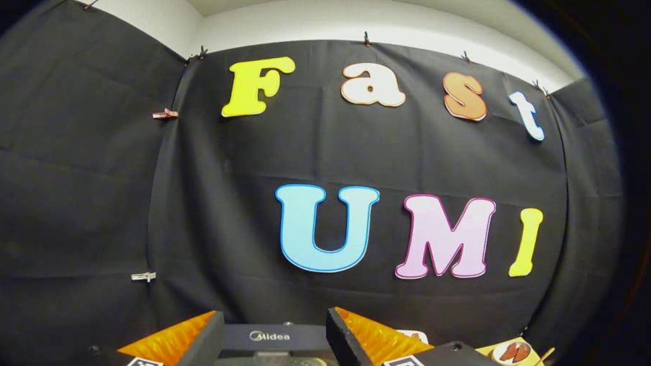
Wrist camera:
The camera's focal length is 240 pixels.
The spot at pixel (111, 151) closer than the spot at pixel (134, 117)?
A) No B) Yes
B
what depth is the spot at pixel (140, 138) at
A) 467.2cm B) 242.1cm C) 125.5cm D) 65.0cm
D
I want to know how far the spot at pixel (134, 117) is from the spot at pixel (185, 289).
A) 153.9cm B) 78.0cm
B
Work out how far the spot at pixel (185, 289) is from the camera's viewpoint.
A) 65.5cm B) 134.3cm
A
